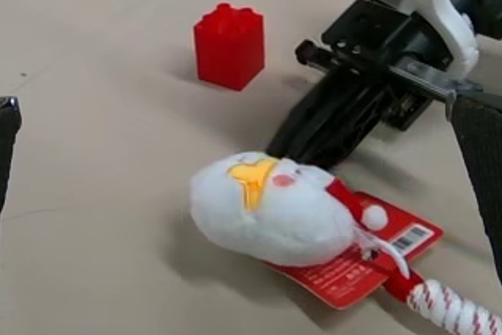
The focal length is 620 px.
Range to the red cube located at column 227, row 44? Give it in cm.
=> ~35.6 centimeters
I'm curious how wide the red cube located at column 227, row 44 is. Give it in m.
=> ~0.043 meters
